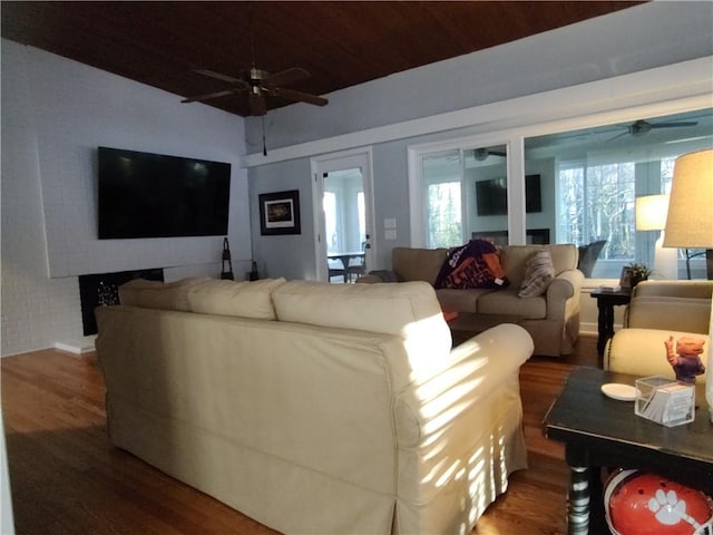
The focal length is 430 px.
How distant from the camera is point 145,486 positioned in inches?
78.3

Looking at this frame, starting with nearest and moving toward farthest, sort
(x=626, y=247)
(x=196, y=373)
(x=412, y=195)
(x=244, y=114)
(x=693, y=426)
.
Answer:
(x=693, y=426), (x=196, y=373), (x=626, y=247), (x=412, y=195), (x=244, y=114)

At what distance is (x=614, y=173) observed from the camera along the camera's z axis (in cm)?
433

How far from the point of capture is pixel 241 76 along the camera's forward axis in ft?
11.4

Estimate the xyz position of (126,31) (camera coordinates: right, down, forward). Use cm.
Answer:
(-227, -233, 422)

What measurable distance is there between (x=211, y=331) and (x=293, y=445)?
0.53 meters

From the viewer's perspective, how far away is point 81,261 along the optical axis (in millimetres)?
4812

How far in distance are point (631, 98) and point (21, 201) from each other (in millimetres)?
6004

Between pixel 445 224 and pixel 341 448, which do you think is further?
pixel 445 224

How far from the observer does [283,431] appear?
151 centimetres

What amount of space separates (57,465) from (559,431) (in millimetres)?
2422

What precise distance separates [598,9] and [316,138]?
3.48m

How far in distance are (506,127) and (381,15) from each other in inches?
68.7

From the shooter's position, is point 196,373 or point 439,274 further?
point 439,274

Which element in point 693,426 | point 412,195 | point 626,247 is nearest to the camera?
point 693,426

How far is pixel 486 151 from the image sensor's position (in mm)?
4863

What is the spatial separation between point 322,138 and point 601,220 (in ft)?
11.6

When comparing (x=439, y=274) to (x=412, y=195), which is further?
(x=412, y=195)

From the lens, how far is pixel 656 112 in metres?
3.86

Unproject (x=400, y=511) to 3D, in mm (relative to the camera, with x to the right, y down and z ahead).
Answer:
(131, 725, 1271)

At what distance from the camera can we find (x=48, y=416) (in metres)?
2.83

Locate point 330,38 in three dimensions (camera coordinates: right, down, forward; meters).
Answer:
(-0.26, -2.32, 4.32)

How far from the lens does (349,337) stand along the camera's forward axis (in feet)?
4.27
